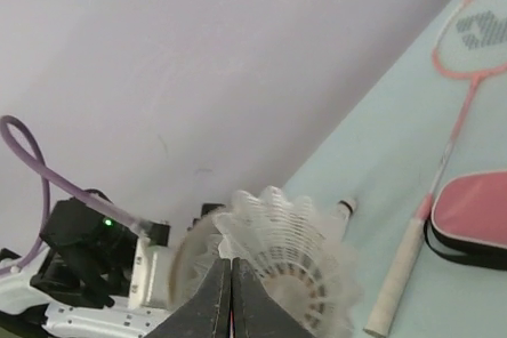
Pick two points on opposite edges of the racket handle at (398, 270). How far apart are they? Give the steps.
Actual span ≈ 16.4 cm
Opposite edges: (374, 336), (418, 220)
Span in pixels = √((418 - 374)² + (336 - 220)²) = 124 px
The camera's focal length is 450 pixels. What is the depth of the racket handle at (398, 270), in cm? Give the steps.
Distance = focal length · actual span / span in pixels = 450 · 16.4 / 124 = 59.5 cm
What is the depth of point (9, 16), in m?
0.64
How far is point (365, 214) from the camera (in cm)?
68.1
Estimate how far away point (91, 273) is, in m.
0.39
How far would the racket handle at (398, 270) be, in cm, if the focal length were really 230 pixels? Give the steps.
Distance = focal length · actual span / span in pixels = 230 · 16.4 / 124 = 30.4 cm
